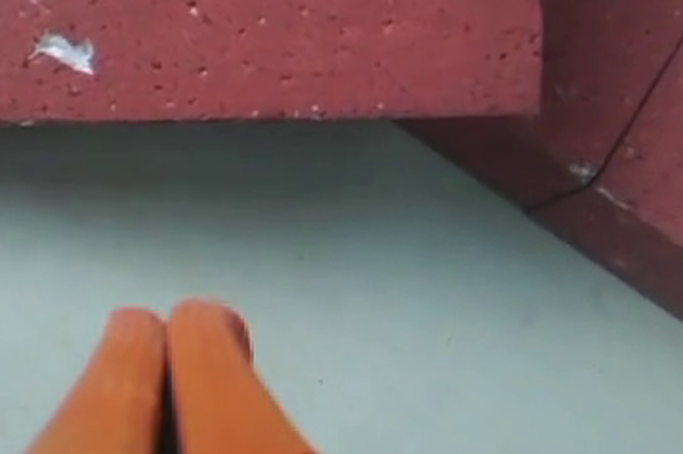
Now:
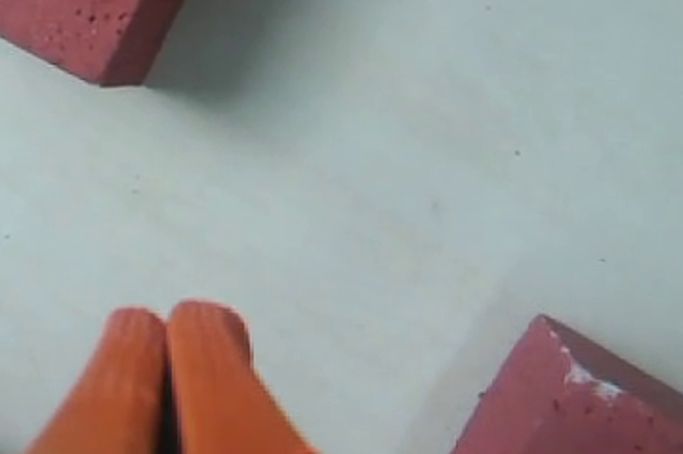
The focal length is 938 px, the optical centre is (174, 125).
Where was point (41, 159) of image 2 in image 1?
out of view
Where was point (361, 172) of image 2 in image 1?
hidden
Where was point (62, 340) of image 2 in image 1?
out of view
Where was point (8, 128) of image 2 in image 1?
out of view
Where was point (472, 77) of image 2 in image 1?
[291, 305]
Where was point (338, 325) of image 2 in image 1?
out of view
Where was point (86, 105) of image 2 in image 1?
out of view
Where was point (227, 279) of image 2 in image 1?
out of view
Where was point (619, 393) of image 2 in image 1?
out of view
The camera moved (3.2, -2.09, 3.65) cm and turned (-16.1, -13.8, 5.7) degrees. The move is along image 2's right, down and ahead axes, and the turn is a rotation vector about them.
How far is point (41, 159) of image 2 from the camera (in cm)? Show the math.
Same point in image 1: out of view, so can't triangulate
Depth ≈ 28.3 cm
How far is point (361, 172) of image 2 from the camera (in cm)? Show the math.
Same point in image 1: hidden, so can't triangulate
Depth ≈ 26.3 cm
